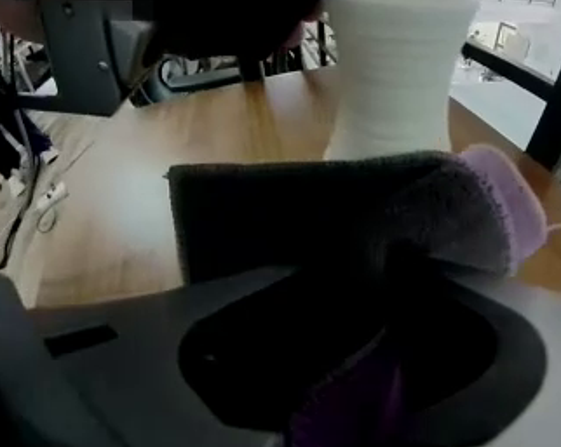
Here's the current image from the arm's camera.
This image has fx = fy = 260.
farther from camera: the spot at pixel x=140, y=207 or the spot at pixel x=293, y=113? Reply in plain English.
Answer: The spot at pixel x=293, y=113 sits farther back.
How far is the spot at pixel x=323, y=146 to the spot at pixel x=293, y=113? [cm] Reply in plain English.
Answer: roughly 9.5 centimetres
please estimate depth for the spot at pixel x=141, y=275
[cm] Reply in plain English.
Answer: 26.8 centimetres.
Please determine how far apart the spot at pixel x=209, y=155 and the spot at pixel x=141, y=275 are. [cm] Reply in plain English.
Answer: About 16.8 centimetres.
